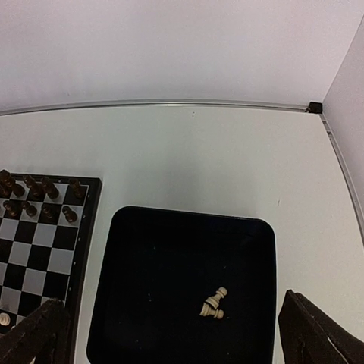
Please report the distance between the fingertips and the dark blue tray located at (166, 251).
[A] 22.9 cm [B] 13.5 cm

A

